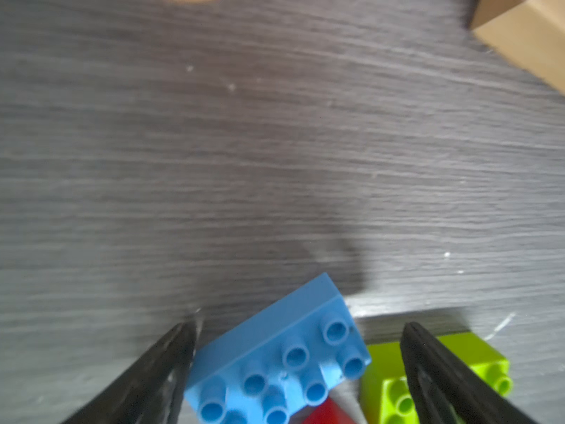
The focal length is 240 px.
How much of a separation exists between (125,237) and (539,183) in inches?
7.35

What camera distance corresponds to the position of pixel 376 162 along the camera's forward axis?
97mm

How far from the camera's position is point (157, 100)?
83 millimetres

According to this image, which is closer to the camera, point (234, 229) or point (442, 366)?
point (442, 366)

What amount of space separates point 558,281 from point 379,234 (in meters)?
0.114

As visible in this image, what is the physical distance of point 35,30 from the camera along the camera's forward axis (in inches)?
2.97

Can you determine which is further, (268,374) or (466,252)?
(466,252)

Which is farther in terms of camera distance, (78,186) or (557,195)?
(557,195)

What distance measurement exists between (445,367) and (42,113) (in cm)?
14.3

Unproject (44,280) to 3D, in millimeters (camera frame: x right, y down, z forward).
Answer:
(-84, 23, 89)

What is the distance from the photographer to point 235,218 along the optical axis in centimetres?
9.4

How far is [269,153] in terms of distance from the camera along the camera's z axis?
9.1 cm

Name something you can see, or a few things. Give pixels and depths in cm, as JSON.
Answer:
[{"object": "blue brick", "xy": [278, 367], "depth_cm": 8.7}]

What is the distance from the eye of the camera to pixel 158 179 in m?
0.088

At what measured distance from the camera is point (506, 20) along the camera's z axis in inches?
3.09

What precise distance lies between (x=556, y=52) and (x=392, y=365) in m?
0.133

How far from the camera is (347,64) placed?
0.089 m

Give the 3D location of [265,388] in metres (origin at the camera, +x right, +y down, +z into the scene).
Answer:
(-0.005, 0.056, 0.083)
